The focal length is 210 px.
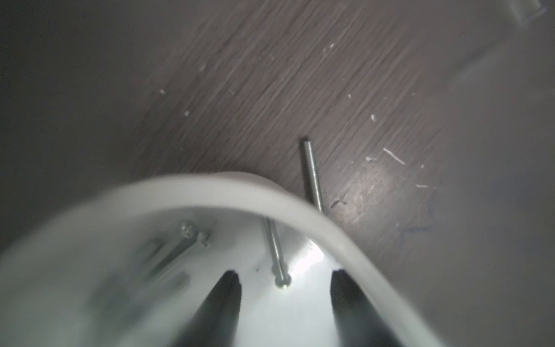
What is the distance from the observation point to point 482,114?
0.385ft

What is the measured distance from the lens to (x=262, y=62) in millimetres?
98

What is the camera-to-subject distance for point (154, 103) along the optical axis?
0.313ft

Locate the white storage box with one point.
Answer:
(204,186)

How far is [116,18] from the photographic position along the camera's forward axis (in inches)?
3.45

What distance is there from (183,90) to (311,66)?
6.2 centimetres

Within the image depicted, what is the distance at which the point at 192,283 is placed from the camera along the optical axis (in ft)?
0.367

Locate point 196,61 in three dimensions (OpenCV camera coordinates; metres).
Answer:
(-0.037, -0.048, 0.094)

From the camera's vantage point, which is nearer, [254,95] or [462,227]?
[254,95]

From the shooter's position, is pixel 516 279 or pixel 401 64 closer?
pixel 401 64

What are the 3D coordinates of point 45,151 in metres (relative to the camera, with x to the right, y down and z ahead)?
(-0.104, -0.009, 0.094)

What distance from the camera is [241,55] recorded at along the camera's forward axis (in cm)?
9.6

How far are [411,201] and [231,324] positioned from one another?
11.2 cm

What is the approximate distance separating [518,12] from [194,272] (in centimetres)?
21.7

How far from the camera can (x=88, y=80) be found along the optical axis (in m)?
0.090

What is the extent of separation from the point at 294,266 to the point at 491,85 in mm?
146

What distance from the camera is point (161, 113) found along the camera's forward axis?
97 millimetres
